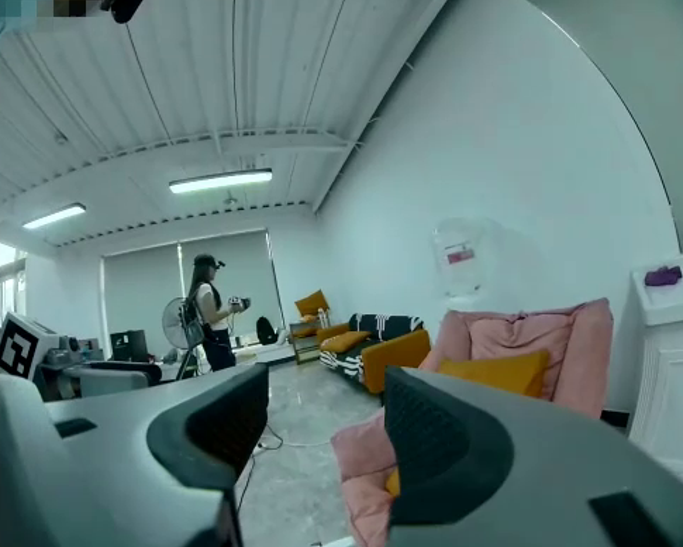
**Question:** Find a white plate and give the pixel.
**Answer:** white plate not found

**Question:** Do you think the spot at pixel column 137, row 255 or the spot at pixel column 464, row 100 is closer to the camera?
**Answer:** spot at pixel column 464, row 100

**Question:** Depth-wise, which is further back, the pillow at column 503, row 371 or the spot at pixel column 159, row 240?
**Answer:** spot at pixel column 159, row 240

